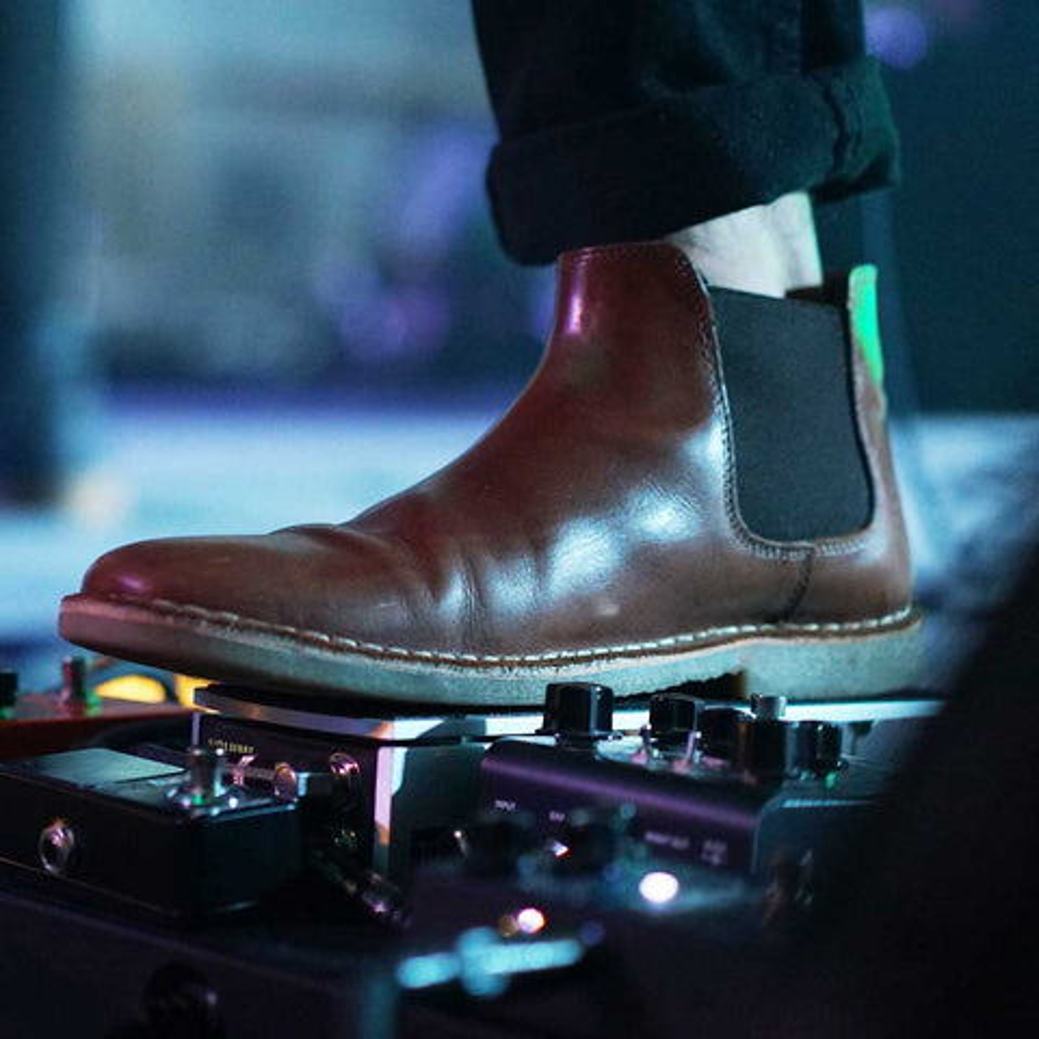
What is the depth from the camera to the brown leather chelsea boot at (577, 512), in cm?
116.7
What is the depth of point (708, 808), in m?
1.014
